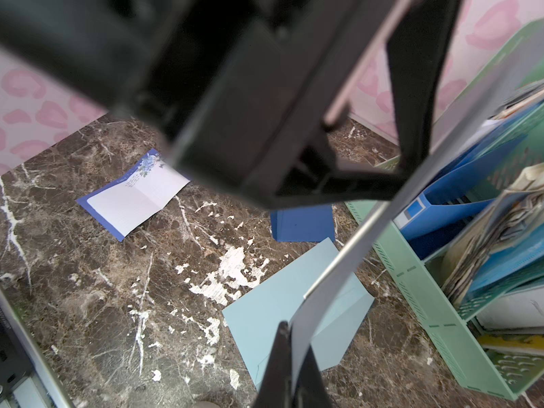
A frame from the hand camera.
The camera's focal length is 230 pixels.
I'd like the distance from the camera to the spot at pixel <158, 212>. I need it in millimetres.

About 465 mm

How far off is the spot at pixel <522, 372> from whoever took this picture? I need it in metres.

About 0.27 m

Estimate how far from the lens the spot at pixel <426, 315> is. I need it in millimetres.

About 338 mm

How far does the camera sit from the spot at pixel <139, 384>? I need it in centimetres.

About 34 cm

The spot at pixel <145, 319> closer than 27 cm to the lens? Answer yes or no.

No

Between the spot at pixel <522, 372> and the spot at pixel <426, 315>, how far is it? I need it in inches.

About 4 in

